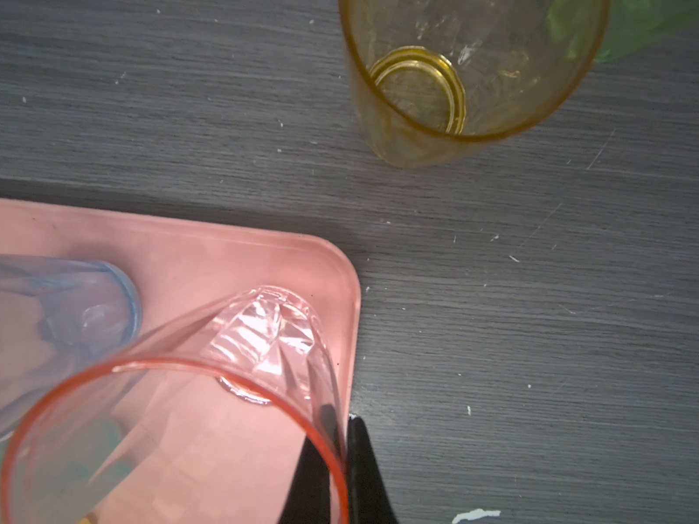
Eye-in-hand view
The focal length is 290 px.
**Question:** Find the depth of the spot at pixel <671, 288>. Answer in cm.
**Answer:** 18.7 cm

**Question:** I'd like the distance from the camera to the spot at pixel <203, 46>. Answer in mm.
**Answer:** 174 mm

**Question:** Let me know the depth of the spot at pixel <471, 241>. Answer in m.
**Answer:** 0.184 m

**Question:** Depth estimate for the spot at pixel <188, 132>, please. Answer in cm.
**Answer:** 17.8 cm

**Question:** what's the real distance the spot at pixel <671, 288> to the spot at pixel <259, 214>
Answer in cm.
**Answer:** 26.8 cm

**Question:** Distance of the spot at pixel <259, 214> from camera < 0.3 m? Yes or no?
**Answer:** yes

